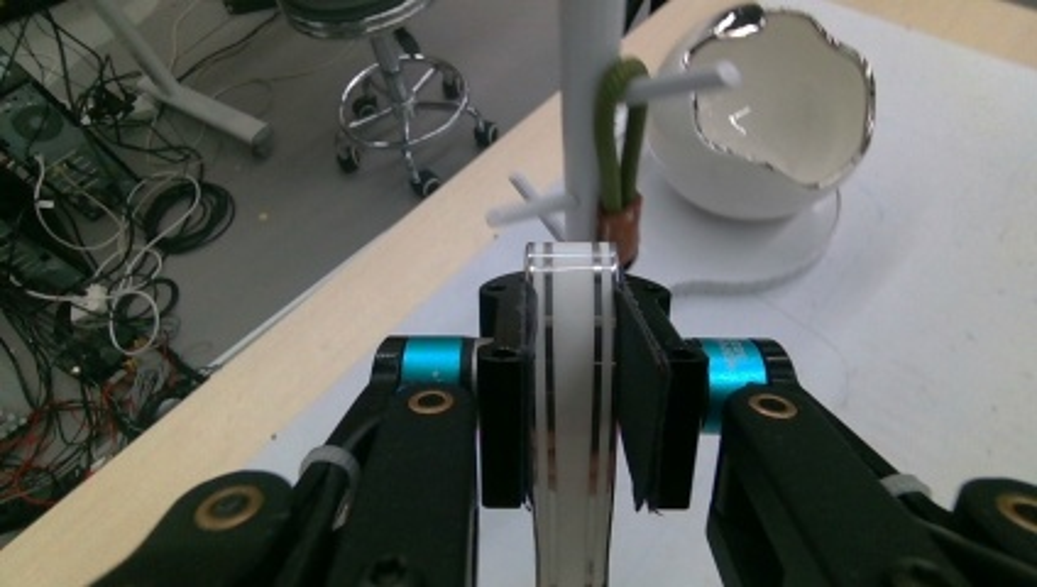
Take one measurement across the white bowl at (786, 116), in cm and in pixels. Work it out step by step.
Real size: about 13.5 cm
Opposite edges: (692, 201), (825, 29)
Size in the image = sqrt((825 - 692)^2 + (201 - 29)^2) = 217 px
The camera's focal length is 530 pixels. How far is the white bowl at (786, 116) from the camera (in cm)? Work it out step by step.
Depth = focal length * real size / size in the image = 530 * 13.5 / 217 = 33.0 cm
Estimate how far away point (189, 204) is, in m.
1.310
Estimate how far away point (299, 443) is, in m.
0.325
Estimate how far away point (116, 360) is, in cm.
109.3
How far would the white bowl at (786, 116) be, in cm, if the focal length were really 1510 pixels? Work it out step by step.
Depth = focal length * real size / size in the image = 1510 * 13.5 / 217 = 93.9 cm
